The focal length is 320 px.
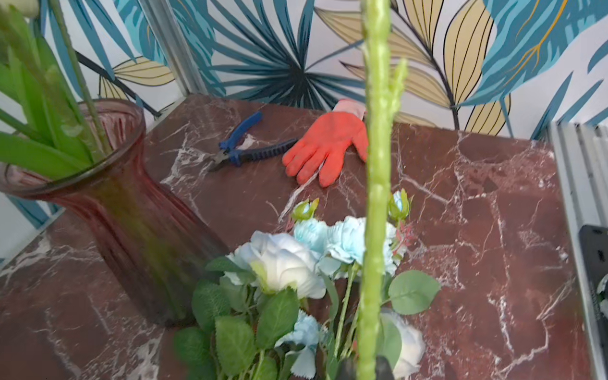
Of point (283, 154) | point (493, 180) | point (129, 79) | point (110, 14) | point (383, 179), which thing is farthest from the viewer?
point (129, 79)

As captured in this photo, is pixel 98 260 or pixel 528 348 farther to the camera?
pixel 98 260

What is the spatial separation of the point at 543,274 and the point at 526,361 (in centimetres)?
10.5

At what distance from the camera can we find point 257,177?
1.760 ft

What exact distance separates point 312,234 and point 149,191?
0.518 feet

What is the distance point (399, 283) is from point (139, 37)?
64.5cm

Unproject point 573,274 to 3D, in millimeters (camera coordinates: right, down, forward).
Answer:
(322, 95, 335)

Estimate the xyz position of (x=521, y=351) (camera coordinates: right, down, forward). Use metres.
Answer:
(0.225, 0.157, 0.299)

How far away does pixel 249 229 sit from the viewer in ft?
1.548

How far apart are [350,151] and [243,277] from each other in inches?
10.97

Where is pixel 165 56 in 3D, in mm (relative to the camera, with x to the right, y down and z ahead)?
(-272, -256, 724)

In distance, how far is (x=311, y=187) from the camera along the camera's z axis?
0.504m

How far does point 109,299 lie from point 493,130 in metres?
0.643

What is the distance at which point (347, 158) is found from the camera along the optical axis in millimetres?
533

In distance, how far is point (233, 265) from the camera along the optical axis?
1.117 feet

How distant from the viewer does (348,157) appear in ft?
1.755

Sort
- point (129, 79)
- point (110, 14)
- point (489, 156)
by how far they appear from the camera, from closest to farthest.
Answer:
point (489, 156), point (110, 14), point (129, 79)

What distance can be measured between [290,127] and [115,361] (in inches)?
15.64

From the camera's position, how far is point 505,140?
0.495 meters

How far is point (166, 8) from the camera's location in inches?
26.33

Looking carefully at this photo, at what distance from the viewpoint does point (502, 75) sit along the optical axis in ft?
1.591

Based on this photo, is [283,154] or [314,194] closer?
[314,194]

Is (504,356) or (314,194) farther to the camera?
(314,194)
